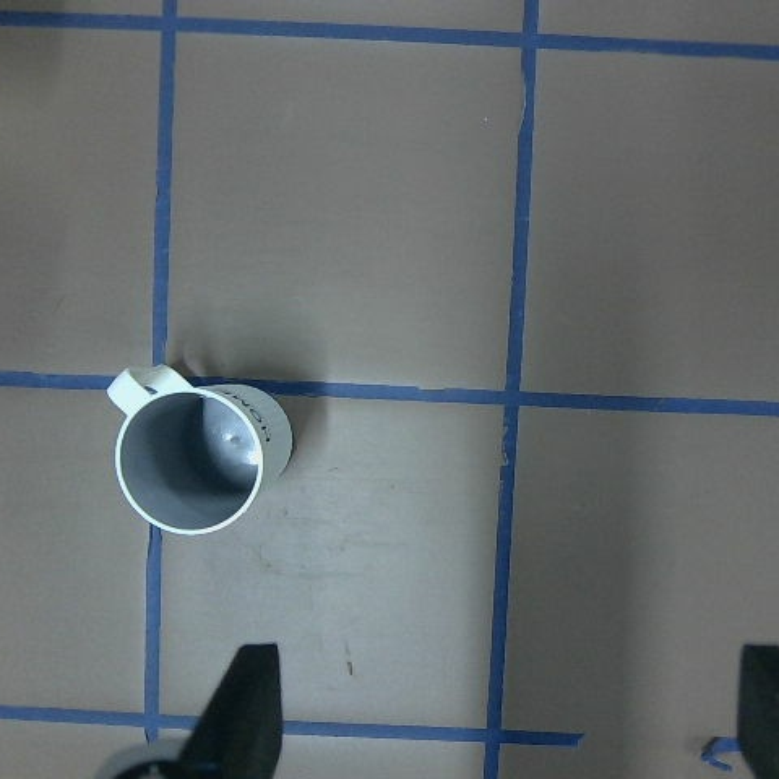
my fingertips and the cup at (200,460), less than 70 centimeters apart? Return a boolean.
True
